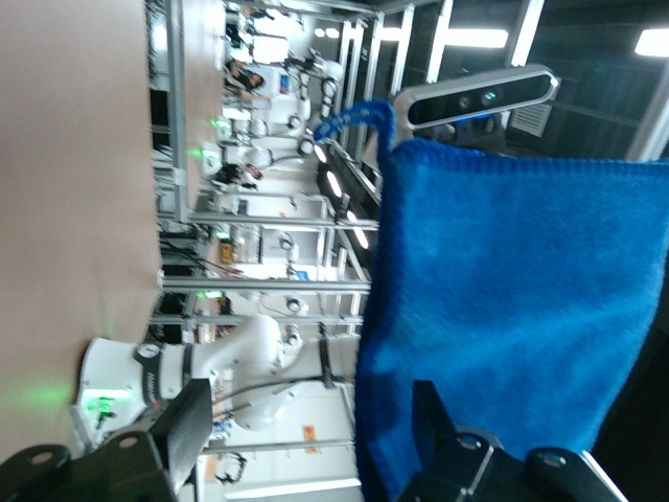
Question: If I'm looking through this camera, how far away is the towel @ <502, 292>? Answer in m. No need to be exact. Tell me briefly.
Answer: The camera is separated from the towel @ <502, 292> by 0.16 m.

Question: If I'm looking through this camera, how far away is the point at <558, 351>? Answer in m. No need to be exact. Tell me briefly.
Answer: The camera is separated from the point at <558, 351> by 0.18 m.

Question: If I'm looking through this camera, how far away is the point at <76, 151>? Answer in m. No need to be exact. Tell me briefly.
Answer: The camera is separated from the point at <76, 151> by 0.74 m.

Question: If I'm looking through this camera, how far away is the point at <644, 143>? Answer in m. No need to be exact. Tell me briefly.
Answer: The camera is separated from the point at <644, 143> by 0.85 m.

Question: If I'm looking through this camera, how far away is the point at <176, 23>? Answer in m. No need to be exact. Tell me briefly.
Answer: The camera is separated from the point at <176, 23> by 1.67 m.

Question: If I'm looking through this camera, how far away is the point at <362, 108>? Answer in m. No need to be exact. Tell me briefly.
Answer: The camera is separated from the point at <362, 108> by 0.17 m.

